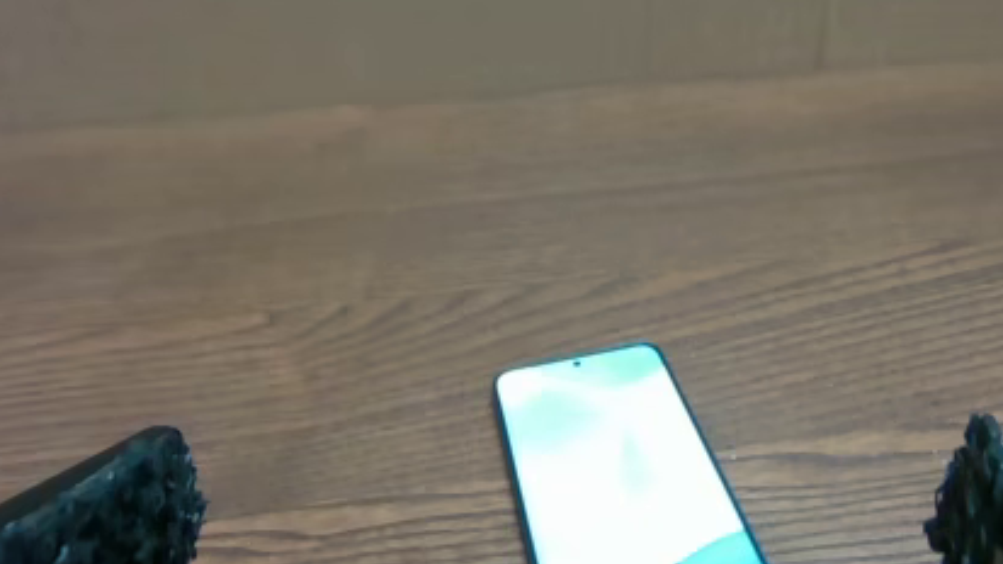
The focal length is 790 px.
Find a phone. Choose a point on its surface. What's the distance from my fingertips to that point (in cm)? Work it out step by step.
Where the fingertips would meet: at (574, 473), depth ≈ 9.5 cm
Phone: at (642, 548), depth ≈ 26.8 cm
Forward = object depth − fingertip depth = 26.8 − 9.5 = 17.3 cm
Right of the fingertips ≈ 2.1 cm
Down from the fingertips ≈ 8.7 cm
Distance = √(forward² + right² + down²) = √(17.3² + 2.1² + 8.7²) = 19.5 cm
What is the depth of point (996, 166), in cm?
50.9
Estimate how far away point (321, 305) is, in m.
0.40
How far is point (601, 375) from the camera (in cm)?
34.0
